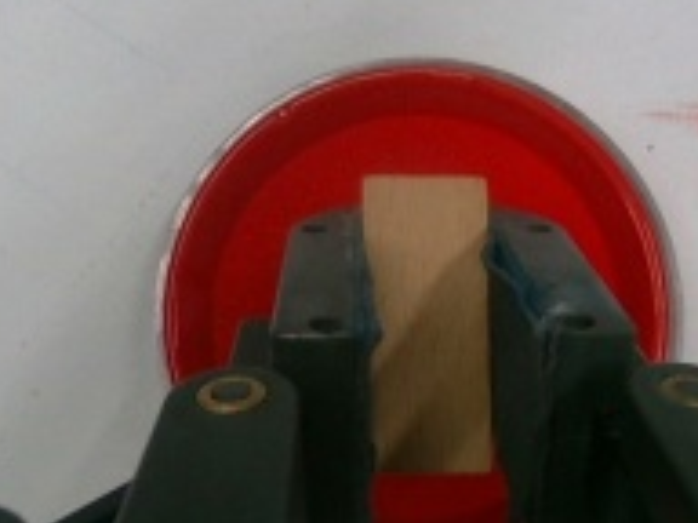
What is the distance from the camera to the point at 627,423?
2.89 inches

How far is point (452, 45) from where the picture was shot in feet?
0.45

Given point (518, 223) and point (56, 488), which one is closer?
point (518, 223)

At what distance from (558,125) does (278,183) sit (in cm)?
4.3

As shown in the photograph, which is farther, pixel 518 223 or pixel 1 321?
pixel 1 321

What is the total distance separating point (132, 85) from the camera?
143mm

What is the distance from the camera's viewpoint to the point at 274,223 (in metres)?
0.12

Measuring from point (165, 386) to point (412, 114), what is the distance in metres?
0.06

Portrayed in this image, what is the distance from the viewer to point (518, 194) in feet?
0.39

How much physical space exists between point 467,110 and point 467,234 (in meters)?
0.04

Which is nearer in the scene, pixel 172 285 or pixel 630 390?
pixel 630 390

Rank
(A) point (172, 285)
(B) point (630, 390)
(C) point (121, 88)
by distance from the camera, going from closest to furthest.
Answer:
1. (B) point (630, 390)
2. (A) point (172, 285)
3. (C) point (121, 88)

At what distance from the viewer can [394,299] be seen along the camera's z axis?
0.305ft

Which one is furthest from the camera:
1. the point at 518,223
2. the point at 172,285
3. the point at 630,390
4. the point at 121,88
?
the point at 121,88

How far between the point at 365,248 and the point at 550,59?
0.207ft

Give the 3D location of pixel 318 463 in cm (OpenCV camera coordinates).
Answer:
(-0.3, 2.1, 8.0)

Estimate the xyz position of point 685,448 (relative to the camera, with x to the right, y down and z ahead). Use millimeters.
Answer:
(29, 16, 65)

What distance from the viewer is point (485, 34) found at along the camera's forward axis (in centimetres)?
13.8

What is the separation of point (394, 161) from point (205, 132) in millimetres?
37

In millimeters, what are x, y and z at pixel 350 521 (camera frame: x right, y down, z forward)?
(0, 27, 81)

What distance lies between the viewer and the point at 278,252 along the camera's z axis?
0.404 ft

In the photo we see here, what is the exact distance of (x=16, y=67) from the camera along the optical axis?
0.479ft

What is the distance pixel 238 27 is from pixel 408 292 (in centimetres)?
7.2
